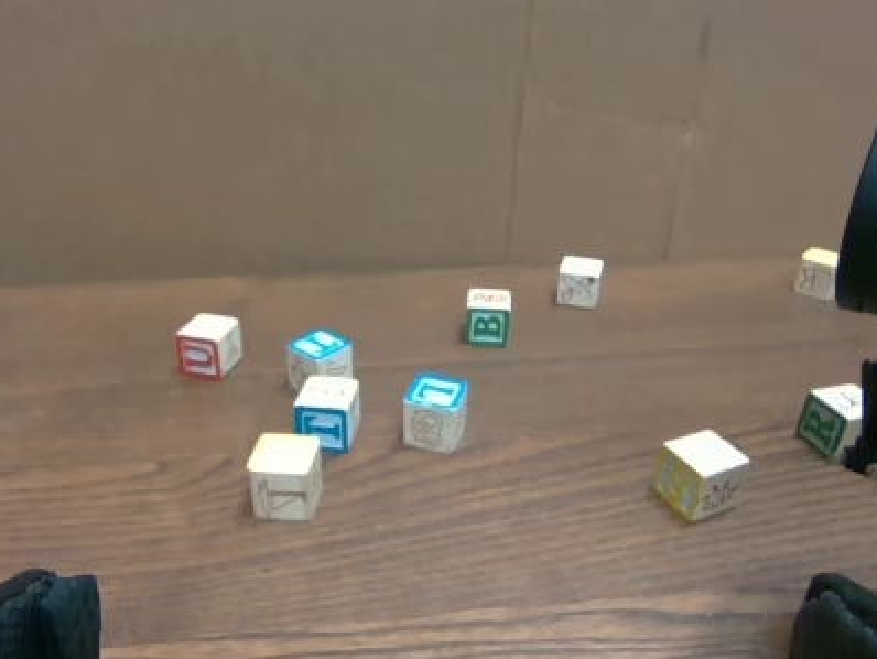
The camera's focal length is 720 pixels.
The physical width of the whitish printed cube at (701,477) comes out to 1.7 in.
